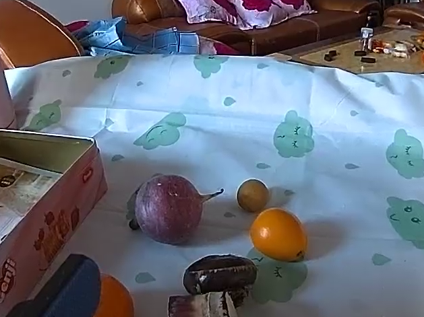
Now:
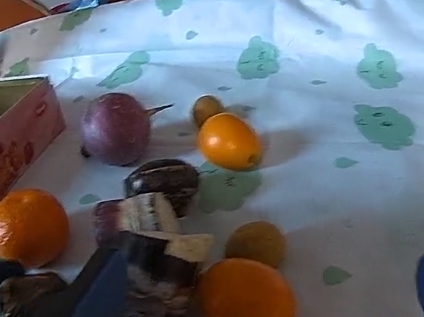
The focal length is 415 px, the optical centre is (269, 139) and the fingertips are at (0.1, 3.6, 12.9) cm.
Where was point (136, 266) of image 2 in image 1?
out of view
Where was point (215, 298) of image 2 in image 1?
out of view
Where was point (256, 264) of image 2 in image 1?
out of view
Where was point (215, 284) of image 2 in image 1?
out of view
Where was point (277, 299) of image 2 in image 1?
out of view
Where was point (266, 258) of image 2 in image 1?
out of view
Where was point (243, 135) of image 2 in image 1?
[292, 231]
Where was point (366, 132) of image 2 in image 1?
[398, 228]
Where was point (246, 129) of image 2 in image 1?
[294, 223]
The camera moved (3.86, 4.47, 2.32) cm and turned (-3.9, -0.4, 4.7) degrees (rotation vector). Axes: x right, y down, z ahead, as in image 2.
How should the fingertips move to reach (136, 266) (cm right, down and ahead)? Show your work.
Same point in image 1: out of view, so can't triangulate
Depth ≈ 14.0 cm
Right of the camera ≈ -4.8 cm
Down from the camera ≈ 4.6 cm
Offset = (right, down, depth) - fingertips = (-4.8, 4.6, 14.0) - (0.1, 3.6, 12.9) = (-4.9, 1.0, 1.1) cm
If I closed now, would that point be between the fingertips? maybe
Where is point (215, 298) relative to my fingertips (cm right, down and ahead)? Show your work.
Same point in image 1: out of view, so can't triangulate
Depth ≈ 14.6 cm
Right of the camera ≈ -2.0 cm
Down from the camera ≈ 5.9 cm
Offset = (right, down, depth) - fingertips = (-2.0, 5.9, 14.6) - (0.1, 3.6, 12.9) = (-2.1, 2.3, 1.7) cm
If I closed now, would that point be between the fingertips? no
